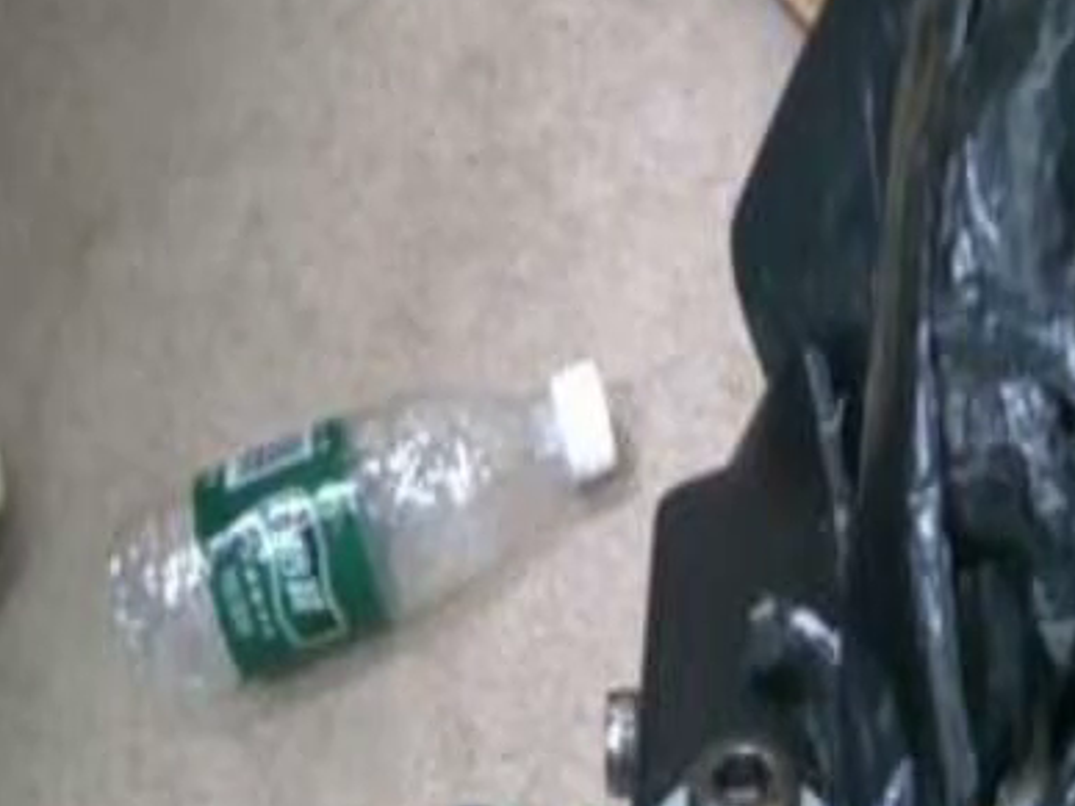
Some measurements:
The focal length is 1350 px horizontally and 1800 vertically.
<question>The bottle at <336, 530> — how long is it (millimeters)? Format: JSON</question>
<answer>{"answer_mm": 178}</answer>
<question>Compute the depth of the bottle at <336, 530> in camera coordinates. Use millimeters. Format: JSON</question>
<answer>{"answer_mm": 458}</answer>
